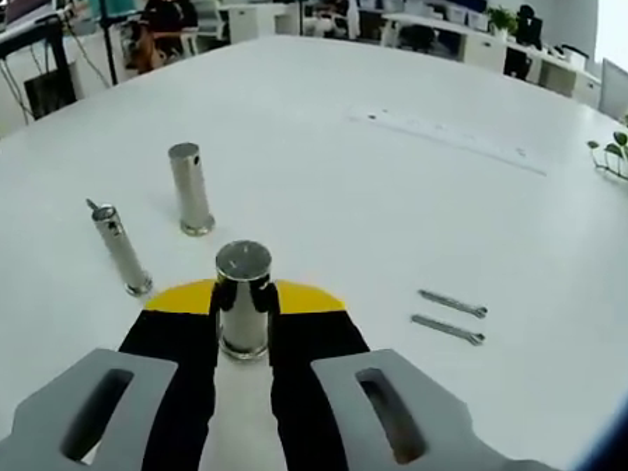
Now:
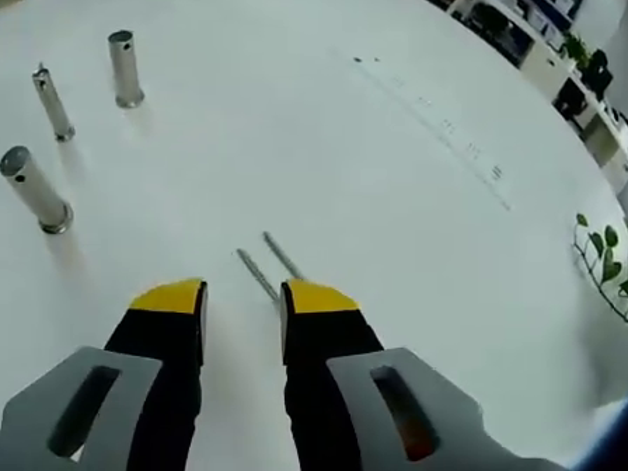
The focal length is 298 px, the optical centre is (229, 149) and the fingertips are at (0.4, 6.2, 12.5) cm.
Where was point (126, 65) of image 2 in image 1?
[194, 182]
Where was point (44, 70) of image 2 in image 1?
[107, 209]
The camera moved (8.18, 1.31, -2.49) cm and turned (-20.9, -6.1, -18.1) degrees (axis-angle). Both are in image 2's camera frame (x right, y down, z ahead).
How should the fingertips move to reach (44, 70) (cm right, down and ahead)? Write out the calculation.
Same point in image 1: (107, 209)
Lens distortion: too large to triangulate
Depth by eye: about 17.1 cm
Right of the camera: about -12.8 cm
Down from the camera: about -5.5 cm
From the fingertips = (right, down, depth) - fingertips = (-12.8, -5.5, 17.1) - (0.4, 6.2, 12.5) = (-13.2, -11.7, 4.6) cm
Is that point where the fingertips would close? no
